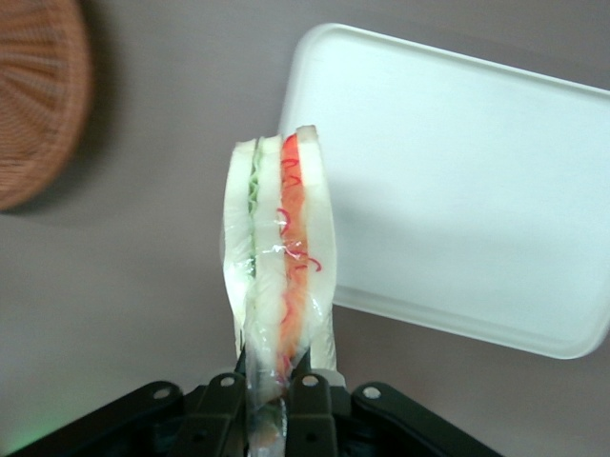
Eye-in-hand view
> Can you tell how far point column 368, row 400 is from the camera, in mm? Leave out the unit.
105
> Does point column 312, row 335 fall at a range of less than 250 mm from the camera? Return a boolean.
true
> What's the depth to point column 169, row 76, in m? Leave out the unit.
0.358
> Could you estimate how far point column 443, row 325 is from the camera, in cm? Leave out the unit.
40.9
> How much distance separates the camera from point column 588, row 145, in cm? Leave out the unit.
34.6
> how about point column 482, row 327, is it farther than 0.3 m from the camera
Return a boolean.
true
